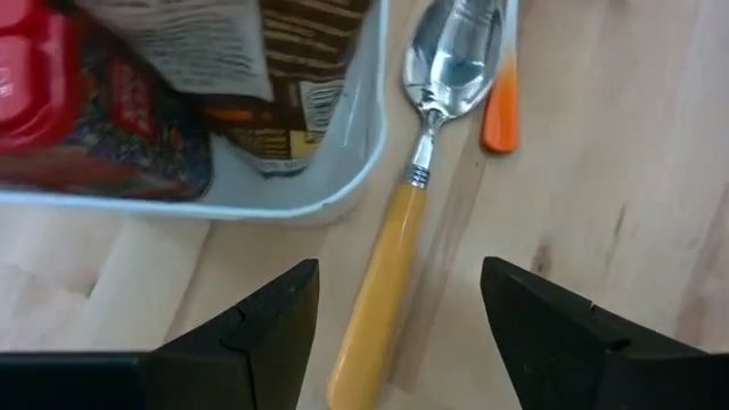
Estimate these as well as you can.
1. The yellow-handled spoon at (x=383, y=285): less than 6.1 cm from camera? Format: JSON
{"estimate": false}
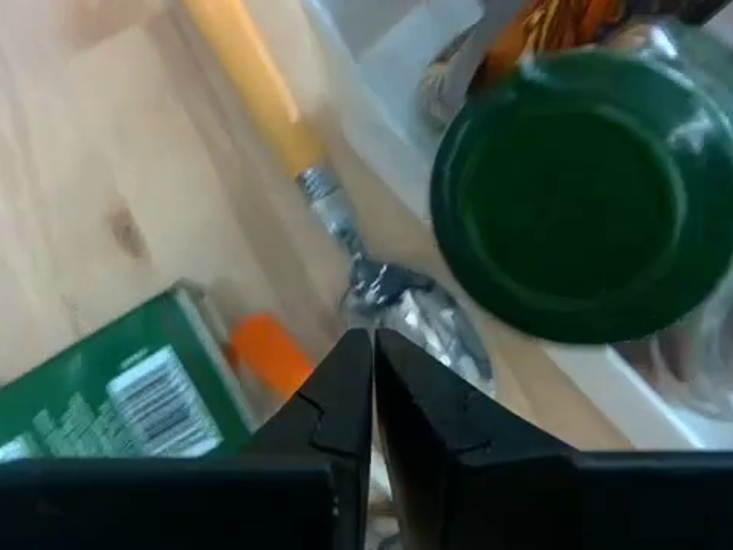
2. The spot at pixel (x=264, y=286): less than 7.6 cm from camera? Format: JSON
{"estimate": false}
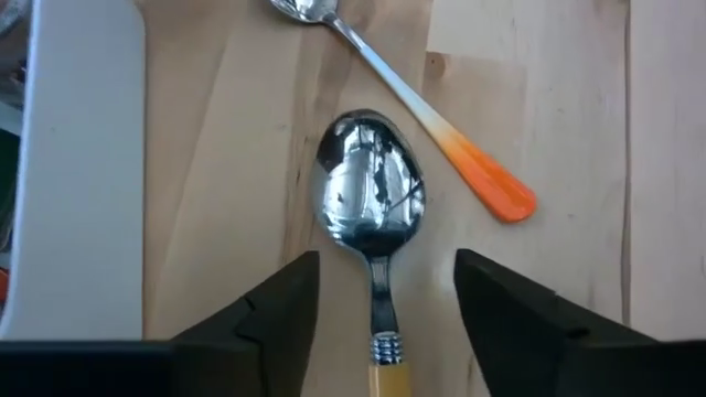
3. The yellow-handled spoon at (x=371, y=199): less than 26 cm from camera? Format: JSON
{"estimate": true}
